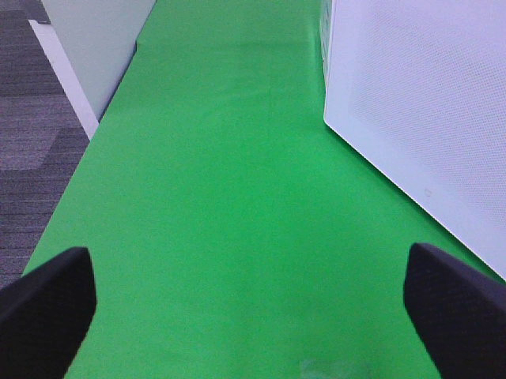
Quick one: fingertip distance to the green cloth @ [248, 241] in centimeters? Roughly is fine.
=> 31
